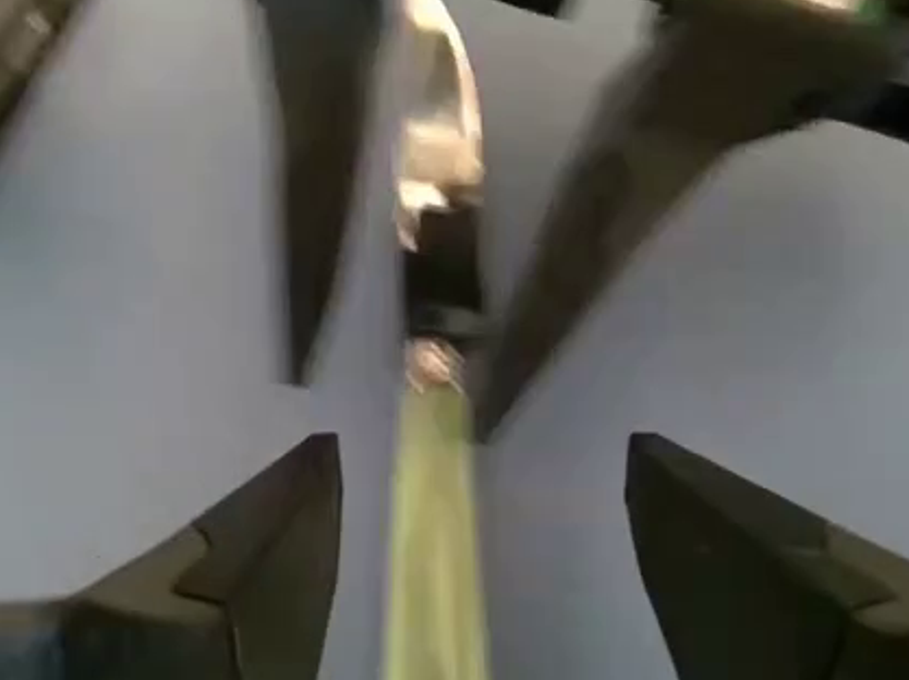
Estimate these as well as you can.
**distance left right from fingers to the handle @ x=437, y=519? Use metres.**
Left 0.006 m

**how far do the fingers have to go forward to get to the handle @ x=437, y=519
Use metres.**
Roughly 0.014 m

